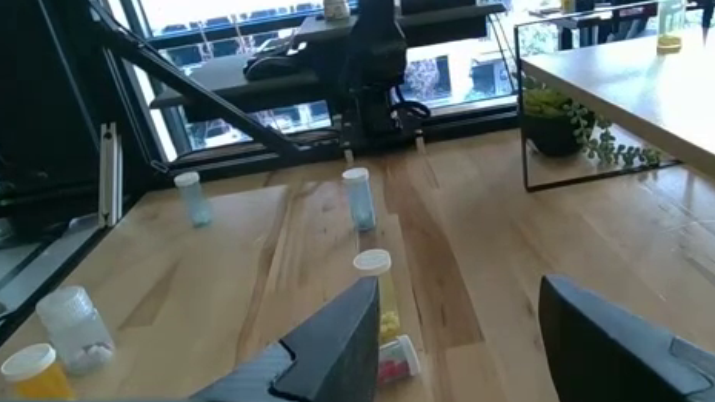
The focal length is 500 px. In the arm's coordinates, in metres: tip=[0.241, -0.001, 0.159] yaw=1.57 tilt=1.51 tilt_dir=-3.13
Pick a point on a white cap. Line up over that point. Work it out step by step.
White cap: pixel (33, 358)
Going straight down, the gripper lands: below the picture
Gap right in the picture ≈ -0.267 m
Gap up in the picture ≈ 0.148 m
Picture right, in the arm's axes = (cos(yaw), sin(yaw)) = (cos(1.57), sin(1.57)) = (0.001, 1.000)
Picture up, in the arm's axes = (-sin(yaw), cos(yaw)) = (-1.000, 0.001)
Move = gap right × picture right + gap up × picture up = -0.267 × (0.001, 1.000) + 0.148 × (-1.000, 0.001) = (-0.148, -0.267) m
Goal = tip + move = (0.241, -0.001) + (-0.148, -0.267) = (0.093, -0.268) m
Length of the move = √((-0.148)² + (-0.267)²) = 0.305 m
Lined up to begin with (within 0.02 m)? 0.305 ≥ 0.02, so no
